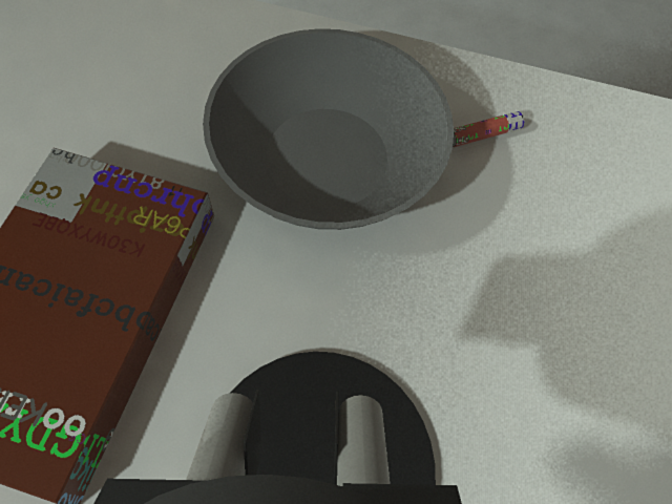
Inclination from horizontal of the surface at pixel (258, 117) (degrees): 42
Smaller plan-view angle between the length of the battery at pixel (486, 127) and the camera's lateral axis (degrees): 20
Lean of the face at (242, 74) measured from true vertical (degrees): 25
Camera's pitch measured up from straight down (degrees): 26
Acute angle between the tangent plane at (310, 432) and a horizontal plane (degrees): 0
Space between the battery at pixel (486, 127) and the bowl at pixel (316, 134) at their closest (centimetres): 2.0
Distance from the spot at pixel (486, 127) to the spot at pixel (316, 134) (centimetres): 9.6
